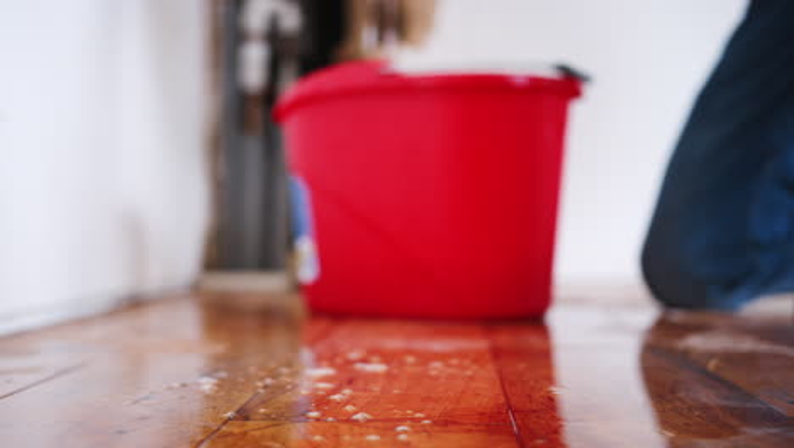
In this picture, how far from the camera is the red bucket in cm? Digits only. 77.6
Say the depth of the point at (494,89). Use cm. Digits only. 75.7
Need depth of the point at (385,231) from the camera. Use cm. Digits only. 79.4
